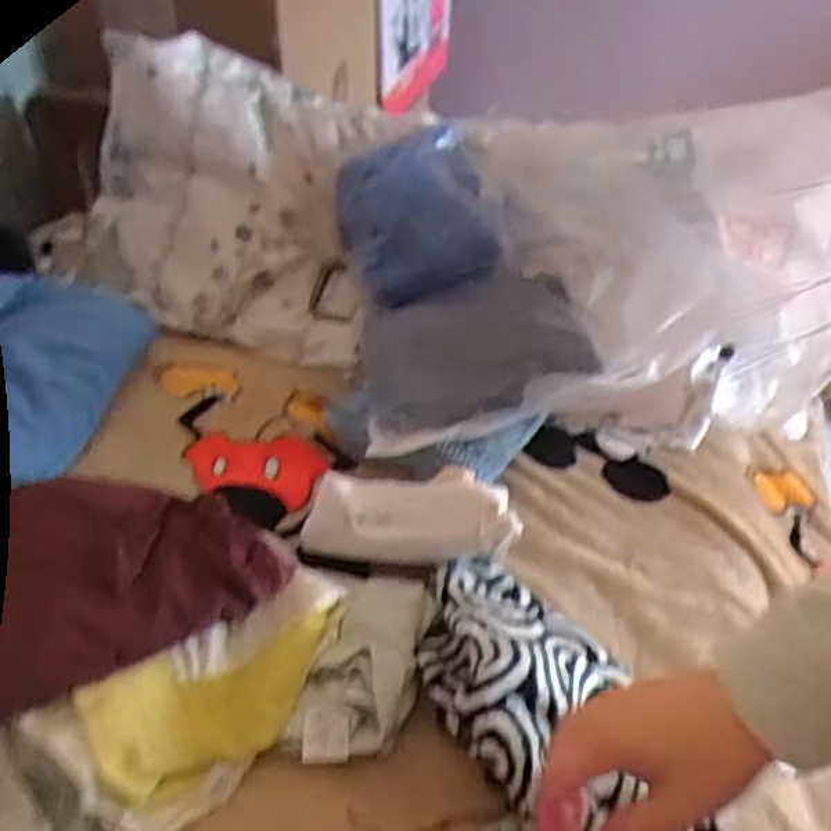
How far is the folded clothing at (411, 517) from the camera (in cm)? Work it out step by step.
Edge pixels: (301, 527), (521, 522)
Real span ≈ 17.2 cm
Span in the image = sqrt((521 - 301)^2 + (527 - 522)^2) = 220 px
Focal length ≈ 790 px
Distance = focal length * real span / span in the image = 790 * 17.2 / 220 = 61.8 cm
